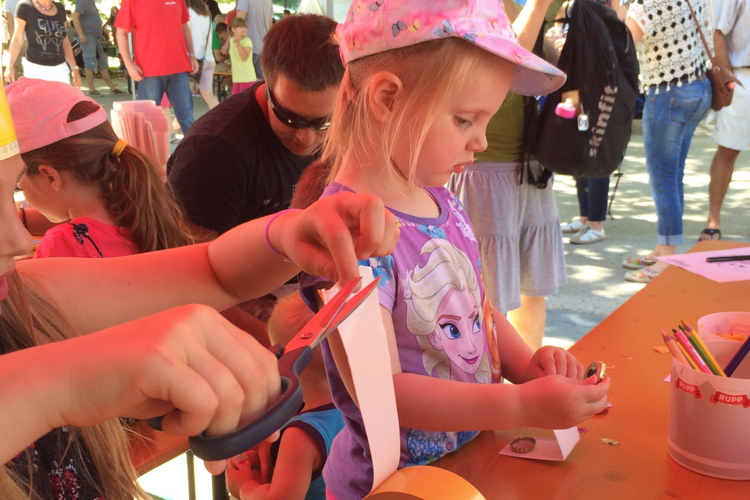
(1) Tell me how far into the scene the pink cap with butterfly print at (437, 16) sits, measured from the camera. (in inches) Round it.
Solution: 47 inches or so.
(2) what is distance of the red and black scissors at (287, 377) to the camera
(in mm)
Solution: Looks like 747 millimeters.
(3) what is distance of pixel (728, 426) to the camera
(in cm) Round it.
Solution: Somewhere near 106 centimeters.
